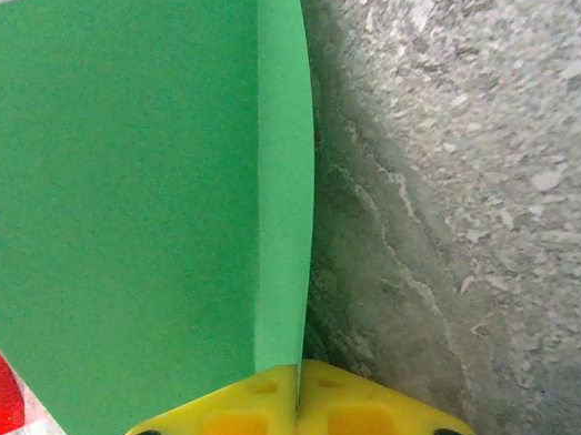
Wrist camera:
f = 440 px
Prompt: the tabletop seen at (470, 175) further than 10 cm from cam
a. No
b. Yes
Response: a

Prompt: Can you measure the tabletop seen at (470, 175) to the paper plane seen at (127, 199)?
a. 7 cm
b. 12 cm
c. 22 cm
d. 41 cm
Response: a

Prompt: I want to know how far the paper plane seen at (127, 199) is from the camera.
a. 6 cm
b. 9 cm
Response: b

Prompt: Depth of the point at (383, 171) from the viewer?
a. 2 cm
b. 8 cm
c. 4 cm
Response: b

